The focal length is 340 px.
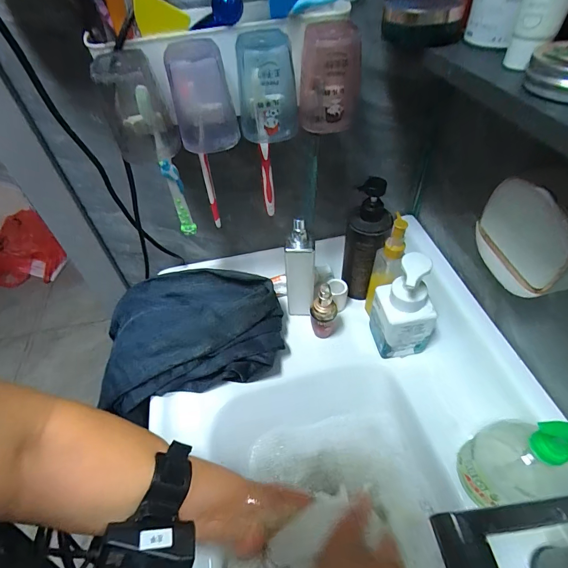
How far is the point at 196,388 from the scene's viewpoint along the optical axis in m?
0.493

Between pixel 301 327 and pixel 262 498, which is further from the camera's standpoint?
pixel 301 327

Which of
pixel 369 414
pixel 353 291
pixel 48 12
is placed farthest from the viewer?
pixel 353 291

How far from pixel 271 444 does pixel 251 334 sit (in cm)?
16.2

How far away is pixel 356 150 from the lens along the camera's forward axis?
0.510 metres

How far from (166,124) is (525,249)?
15.88 inches

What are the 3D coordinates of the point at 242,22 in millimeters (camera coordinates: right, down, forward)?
(-39, -251, 329)

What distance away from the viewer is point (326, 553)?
1.031 feet

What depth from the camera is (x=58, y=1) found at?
0.321 m

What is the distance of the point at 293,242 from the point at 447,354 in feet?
0.893

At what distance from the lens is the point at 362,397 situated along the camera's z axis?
0.524 m

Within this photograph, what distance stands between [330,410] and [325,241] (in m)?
0.295

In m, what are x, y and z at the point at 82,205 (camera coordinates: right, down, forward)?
(-0.311, -0.122, 0.531)

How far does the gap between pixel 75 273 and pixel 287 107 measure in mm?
1830

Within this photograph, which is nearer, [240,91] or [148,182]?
[240,91]

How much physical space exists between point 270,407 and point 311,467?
0.099 meters

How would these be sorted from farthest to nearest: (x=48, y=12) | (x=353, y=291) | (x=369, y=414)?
1. (x=353, y=291)
2. (x=369, y=414)
3. (x=48, y=12)

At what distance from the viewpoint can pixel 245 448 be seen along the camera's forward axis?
1.582 ft

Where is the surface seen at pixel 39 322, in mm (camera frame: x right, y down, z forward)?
(-1230, 192, 1727)

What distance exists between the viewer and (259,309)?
0.485 m

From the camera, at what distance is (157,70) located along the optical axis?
340mm

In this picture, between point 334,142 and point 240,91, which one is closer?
point 240,91

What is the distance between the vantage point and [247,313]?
478 mm
